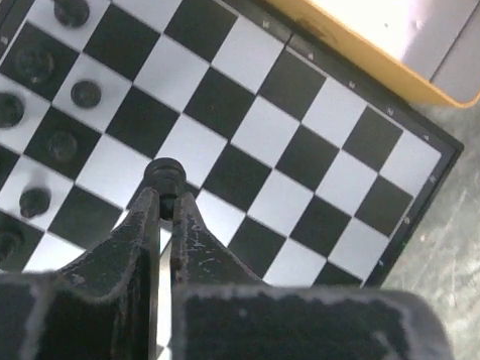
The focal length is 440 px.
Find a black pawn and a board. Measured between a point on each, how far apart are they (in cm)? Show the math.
Black pawn: at (70, 3), depth ≈ 22.1 cm
Board: at (311, 154), depth ≈ 26.3 cm
Difference across the image ≈ 15.5 cm
Depth difference = 26.3 − 22.1 = 4.2 cm
Total distance = √(difference across the image² + depth difference²) = √(15.5² + 4.2²) = 16.1 cm
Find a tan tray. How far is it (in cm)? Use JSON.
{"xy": [432, 33], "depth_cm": 28.3}
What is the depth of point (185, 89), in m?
0.244
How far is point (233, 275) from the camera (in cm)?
7.8
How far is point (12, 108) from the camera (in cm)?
22.3
